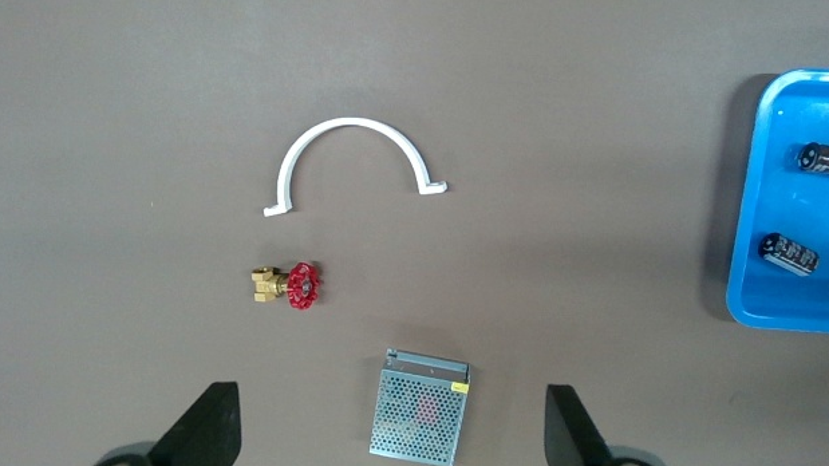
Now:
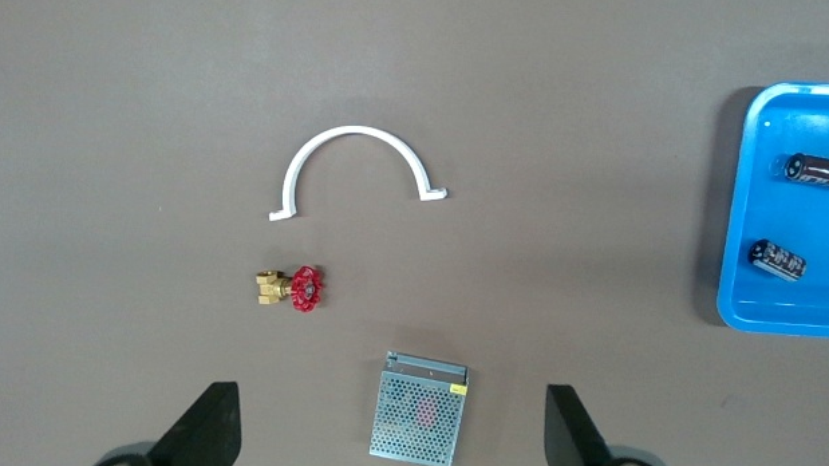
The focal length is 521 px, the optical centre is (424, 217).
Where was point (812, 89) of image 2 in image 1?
[828, 75]
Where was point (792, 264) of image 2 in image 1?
[804, 258]
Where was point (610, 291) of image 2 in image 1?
[615, 286]
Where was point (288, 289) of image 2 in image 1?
[284, 287]
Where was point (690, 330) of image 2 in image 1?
[698, 325]
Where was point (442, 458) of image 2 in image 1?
[444, 457]
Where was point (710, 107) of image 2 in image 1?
[720, 96]
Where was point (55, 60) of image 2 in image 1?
[40, 52]
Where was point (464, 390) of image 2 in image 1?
[465, 388]
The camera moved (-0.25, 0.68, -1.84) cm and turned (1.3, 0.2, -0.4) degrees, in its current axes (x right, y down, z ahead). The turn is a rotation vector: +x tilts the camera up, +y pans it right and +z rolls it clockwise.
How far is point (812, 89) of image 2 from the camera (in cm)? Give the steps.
Same point in image 1: (828, 75)
Lens distortion: small
Without the rotation = (828, 75) rotated by (-1.3, -0.2, 0.4) degrees = (824, 91)
Disparity in x = 824 - 812 = 12 px
Pixels from centre = 824 - 424 = 400 px
Depth = (focal length × move right - pixels from centre × move ahead) / disparity = (521 × (-0.25) - 400 × (-1.84)) / 12 = (-130.25 - (-736)) / 12 = 605.75 / 12 = 50.5 cm
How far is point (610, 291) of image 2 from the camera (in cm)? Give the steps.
Same point in image 1: (615, 286)
Lens distortion: small
Without the rotation = (615, 286) rotated by (-1.3, -0.2, 0.4) degrees = (613, 299)
Disparity in y = 299 - 291 = 8 px, too small to triangulate
Estimated depth ≈ 59.1 cm
